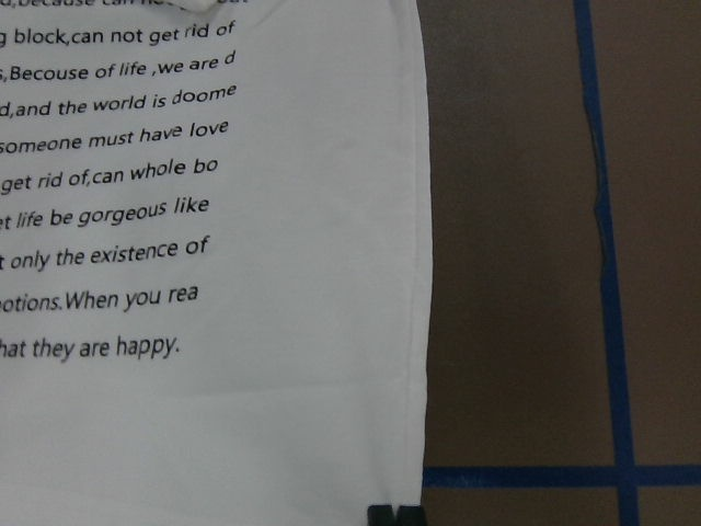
Operator: Tell me which of point <71, 453> and point <423, 23> sits nearer to the lens. Answer in JSON.
Robot: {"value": "point <71, 453>"}
Operator: Tell me which of point <523, 304> and point <138, 467> sits nearer to the lens. Answer in JSON.
Robot: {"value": "point <138, 467>"}
Operator: does point <182, 144> exceed 4.6 in in distance from the camera
Answer in JSON.
Robot: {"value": true}
Operator: I'd like the distance from the camera to point <119, 307>. Measure in inches. Answer in JSON.
Robot: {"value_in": 9.7}
